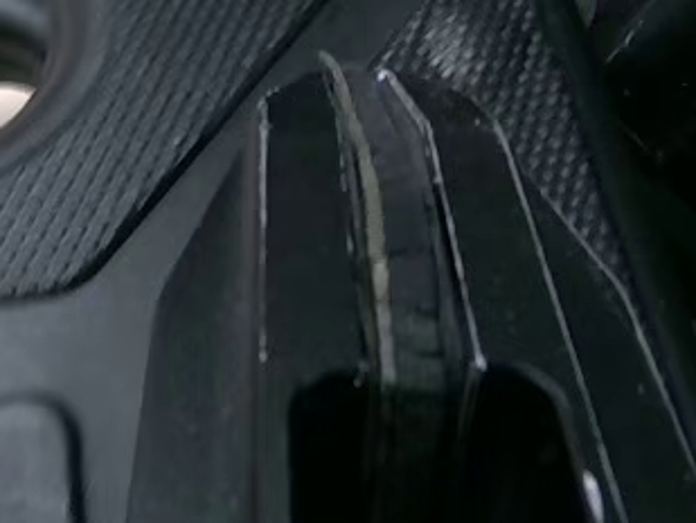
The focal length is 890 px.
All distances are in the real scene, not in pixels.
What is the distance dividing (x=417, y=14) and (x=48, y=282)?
0.178ft

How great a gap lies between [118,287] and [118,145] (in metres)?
0.017

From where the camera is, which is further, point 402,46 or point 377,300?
point 402,46

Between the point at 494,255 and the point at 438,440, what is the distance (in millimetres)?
14

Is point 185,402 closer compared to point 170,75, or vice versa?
point 185,402

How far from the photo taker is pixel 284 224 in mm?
64

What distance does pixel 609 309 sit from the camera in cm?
6.4

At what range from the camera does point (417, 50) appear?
0.345 feet

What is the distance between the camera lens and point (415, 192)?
2.66 inches

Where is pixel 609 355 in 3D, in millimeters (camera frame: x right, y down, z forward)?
(18, 6, 62)

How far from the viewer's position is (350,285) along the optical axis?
0.200 feet

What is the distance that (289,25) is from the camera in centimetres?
10.6

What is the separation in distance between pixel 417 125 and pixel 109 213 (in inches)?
1.33

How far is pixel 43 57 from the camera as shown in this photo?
0.369ft

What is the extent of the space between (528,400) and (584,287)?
0.034ft

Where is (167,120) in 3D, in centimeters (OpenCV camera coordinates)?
(-2.0, -1.6, 9.7)

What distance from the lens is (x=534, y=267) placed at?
64 millimetres

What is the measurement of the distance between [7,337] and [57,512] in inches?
0.69

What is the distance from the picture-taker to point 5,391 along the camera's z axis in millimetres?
84

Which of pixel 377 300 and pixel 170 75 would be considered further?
pixel 170 75

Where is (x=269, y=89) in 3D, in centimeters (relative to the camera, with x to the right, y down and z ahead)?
(-0.9, -2.1, 10.3)
